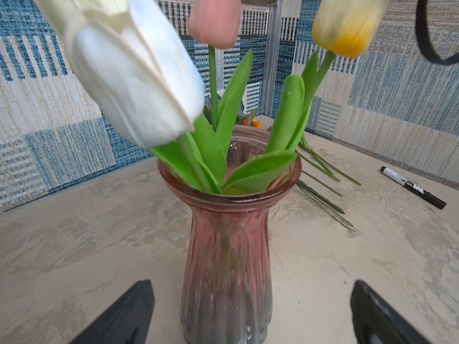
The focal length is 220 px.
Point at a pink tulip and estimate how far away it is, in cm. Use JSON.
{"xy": [214, 18], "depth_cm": 14.5}
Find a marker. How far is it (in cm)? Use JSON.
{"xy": [399, 178], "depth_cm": 53.2}
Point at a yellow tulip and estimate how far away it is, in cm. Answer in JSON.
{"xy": [351, 11], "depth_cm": 10.9}
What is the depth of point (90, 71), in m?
0.06
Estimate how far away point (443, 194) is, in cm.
51.1
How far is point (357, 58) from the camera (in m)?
0.63
